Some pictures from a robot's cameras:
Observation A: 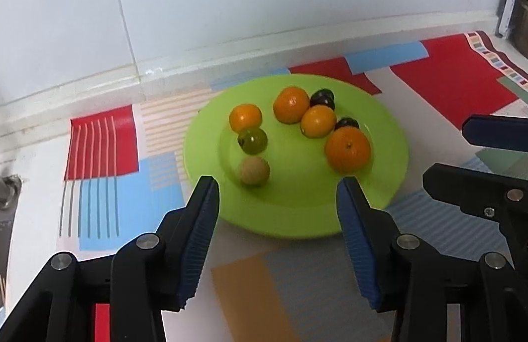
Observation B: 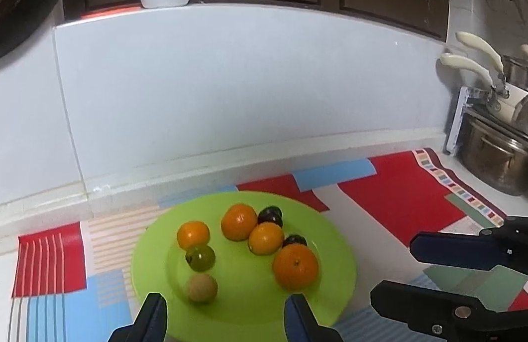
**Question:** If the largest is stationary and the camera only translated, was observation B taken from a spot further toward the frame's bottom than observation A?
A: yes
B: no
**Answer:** B

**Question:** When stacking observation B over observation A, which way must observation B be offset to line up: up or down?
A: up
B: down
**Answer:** A

